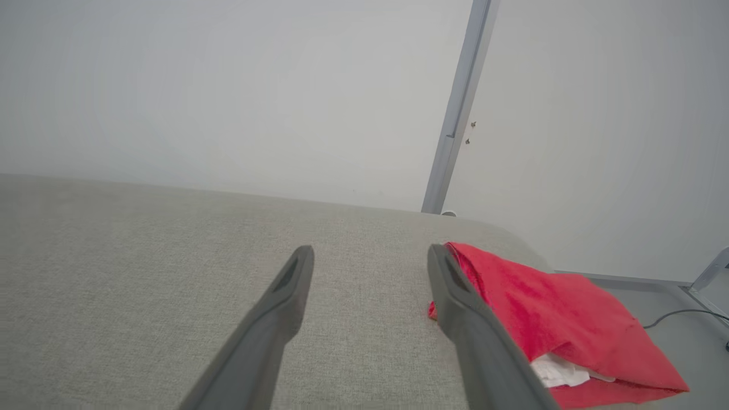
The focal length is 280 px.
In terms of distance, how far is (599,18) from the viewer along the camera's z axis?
55.2cm

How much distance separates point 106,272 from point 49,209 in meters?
0.186

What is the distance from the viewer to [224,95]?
53.7 cm

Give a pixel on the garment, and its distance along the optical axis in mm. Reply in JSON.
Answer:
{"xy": [547, 307], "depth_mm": 261}

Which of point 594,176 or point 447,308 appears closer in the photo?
point 447,308

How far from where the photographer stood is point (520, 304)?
253mm

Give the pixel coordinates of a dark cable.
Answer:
(678, 312)

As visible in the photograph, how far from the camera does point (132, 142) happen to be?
565 mm

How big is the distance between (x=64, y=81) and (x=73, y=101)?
0.038 metres

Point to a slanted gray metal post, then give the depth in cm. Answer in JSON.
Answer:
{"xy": [459, 107], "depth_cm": 60.4}

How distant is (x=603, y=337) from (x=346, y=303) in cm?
23.7

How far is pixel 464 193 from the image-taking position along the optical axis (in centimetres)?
72.7

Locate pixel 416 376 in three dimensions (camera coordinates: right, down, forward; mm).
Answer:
(42, 136, 222)

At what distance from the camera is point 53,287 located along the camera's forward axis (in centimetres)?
24.0

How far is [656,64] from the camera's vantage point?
23.53 inches

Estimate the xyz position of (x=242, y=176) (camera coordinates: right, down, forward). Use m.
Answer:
(-0.265, -0.062, 0.617)

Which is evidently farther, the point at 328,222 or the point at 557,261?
the point at 557,261

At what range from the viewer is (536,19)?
546 mm

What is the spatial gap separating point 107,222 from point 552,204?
92.6 cm

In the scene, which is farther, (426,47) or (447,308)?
(426,47)
